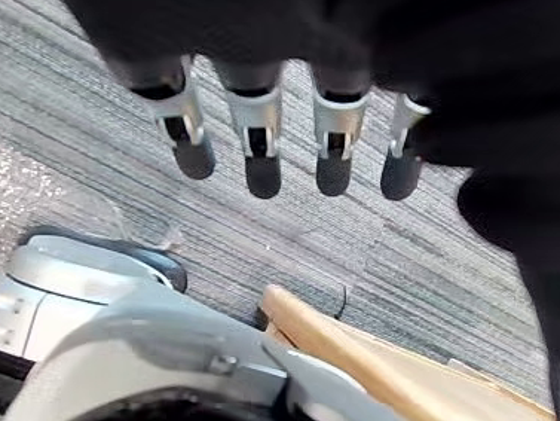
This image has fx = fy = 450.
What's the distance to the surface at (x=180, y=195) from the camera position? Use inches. 24
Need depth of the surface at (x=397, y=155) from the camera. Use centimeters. 19
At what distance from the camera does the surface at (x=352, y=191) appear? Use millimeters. 667
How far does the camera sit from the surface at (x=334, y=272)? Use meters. 0.68
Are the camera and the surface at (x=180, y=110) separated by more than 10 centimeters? Yes.
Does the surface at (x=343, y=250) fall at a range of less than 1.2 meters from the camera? Yes.
